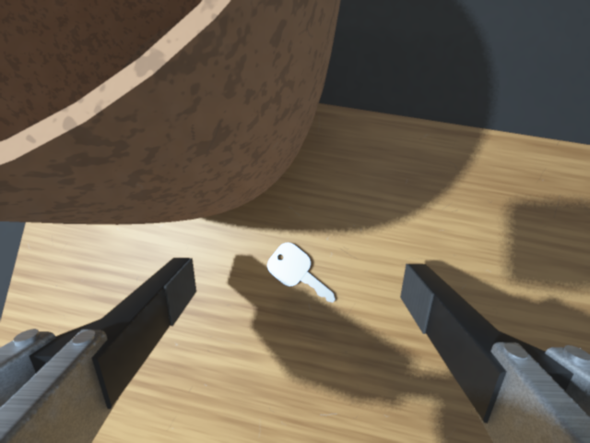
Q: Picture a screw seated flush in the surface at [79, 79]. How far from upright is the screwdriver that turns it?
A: Approx. 79°
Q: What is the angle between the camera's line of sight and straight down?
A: Approx. 5°
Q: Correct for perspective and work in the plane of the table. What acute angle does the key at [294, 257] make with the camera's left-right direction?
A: Approx. 39°
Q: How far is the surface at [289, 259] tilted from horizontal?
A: Approx. 0°
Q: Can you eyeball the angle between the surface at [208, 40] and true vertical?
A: Approx. 0°
